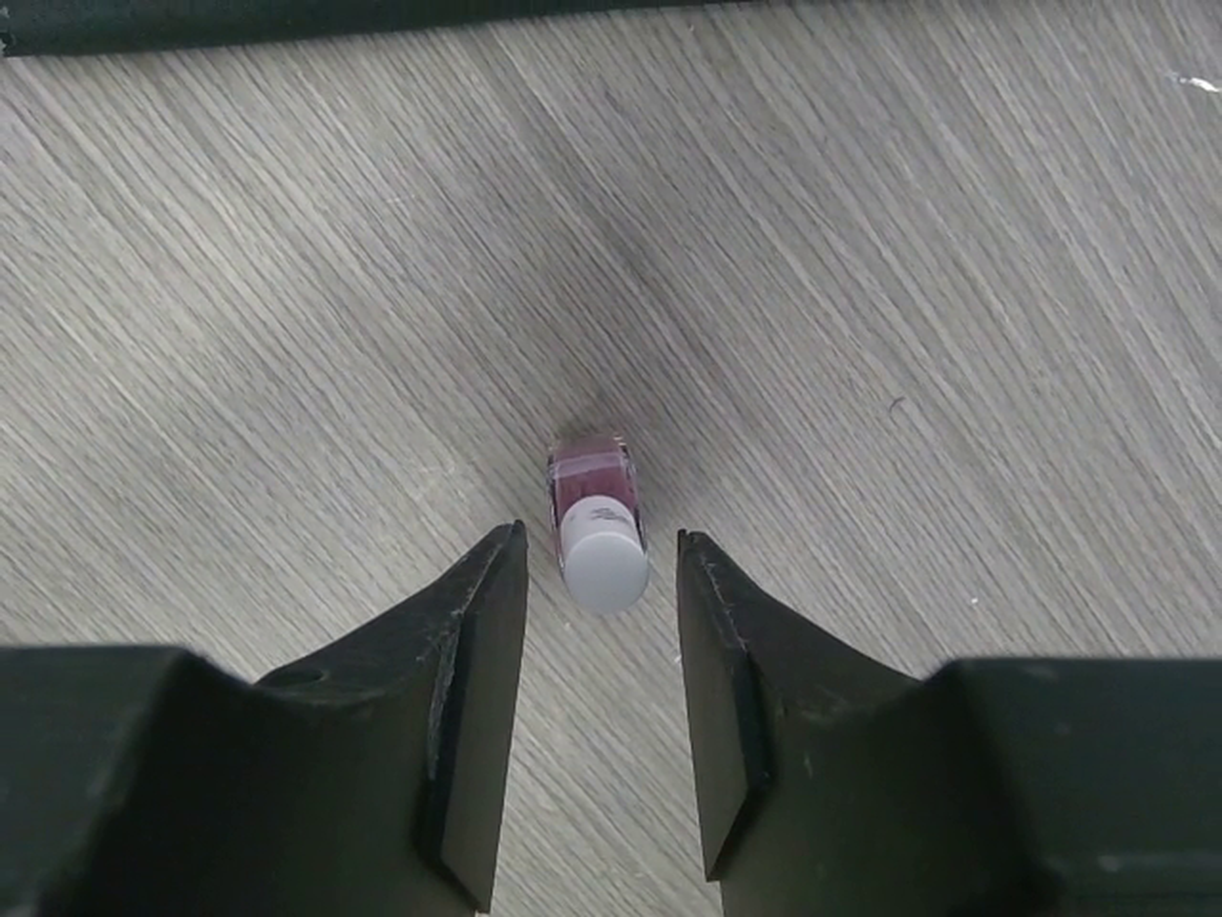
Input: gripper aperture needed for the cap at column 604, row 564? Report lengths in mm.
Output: 14 millimeters
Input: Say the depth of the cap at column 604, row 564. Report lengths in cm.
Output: 13.3 centimeters
